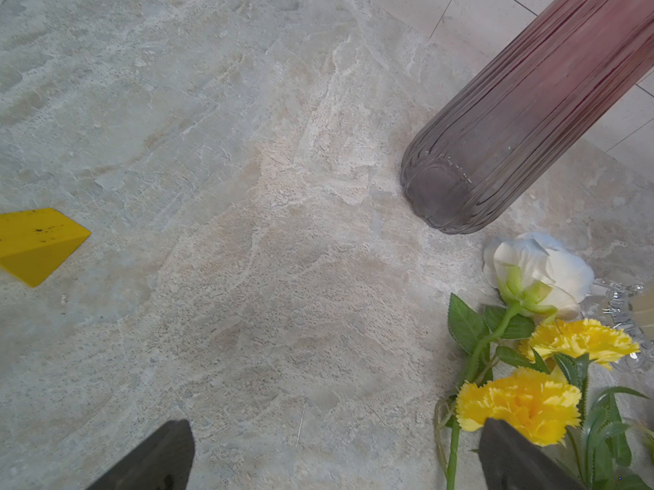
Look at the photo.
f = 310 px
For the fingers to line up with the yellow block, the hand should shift 16 centimetres to the left.
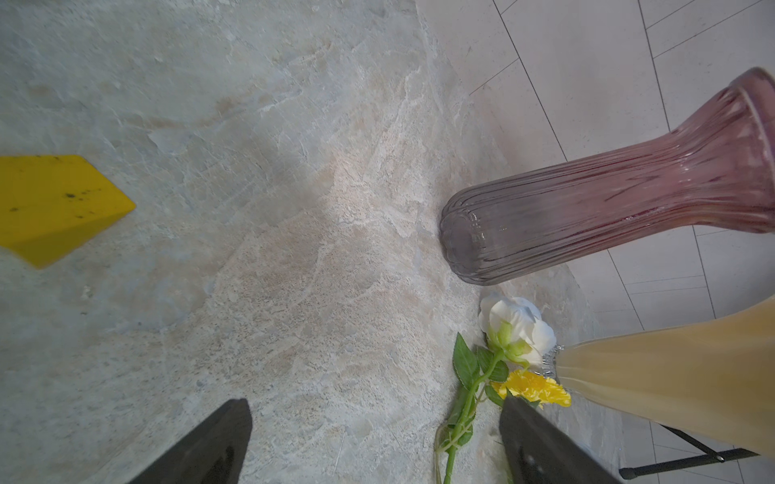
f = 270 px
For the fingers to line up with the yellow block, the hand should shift 12 centimetres to the left.
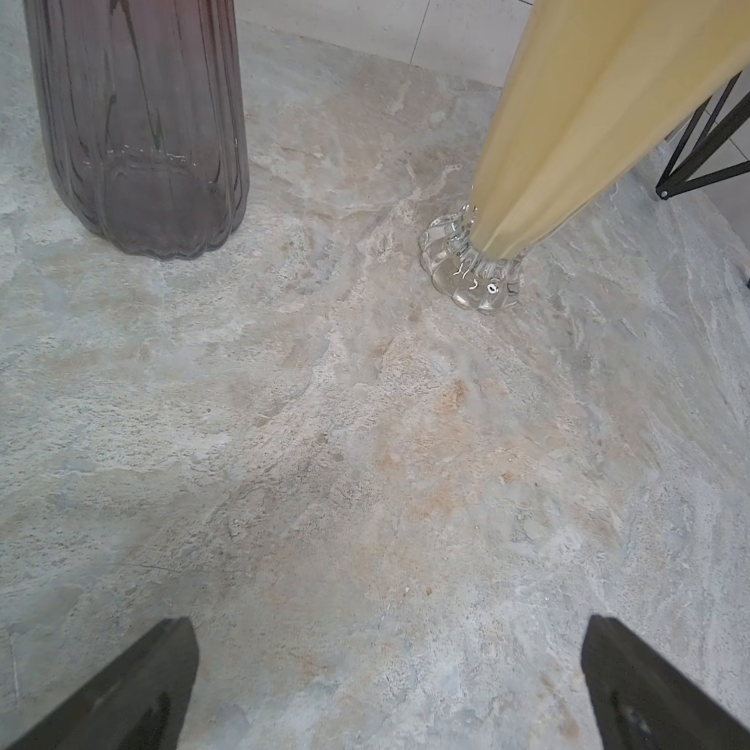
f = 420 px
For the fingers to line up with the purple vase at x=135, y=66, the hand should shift 11 centimetres to the left.
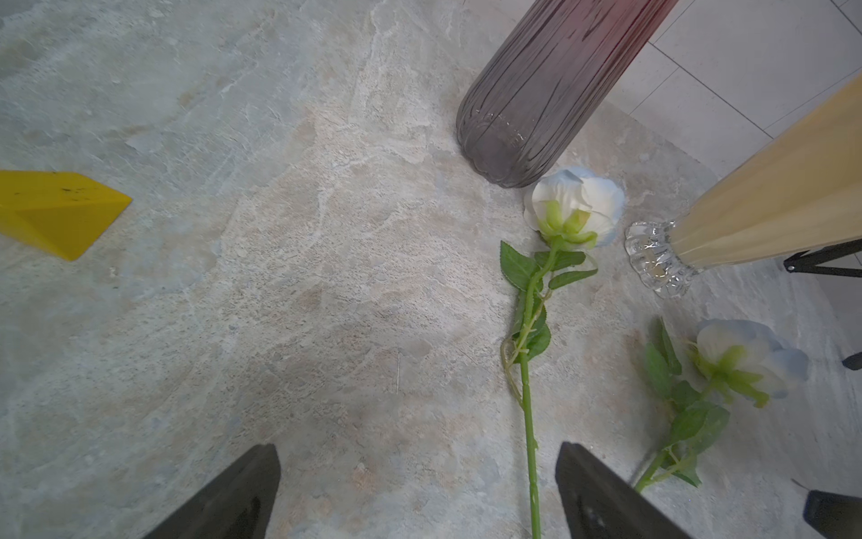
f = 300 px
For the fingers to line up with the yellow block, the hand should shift 16 centimetres to the left.
